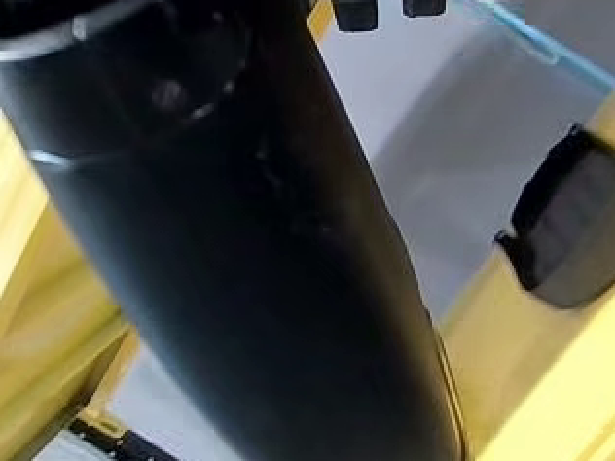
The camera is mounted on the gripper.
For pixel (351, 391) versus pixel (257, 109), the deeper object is pixel (351, 391).
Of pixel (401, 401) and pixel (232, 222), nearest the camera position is pixel (232, 222).
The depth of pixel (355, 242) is 6.5 centimetres.
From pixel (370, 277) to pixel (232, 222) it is 1.8 centimetres.
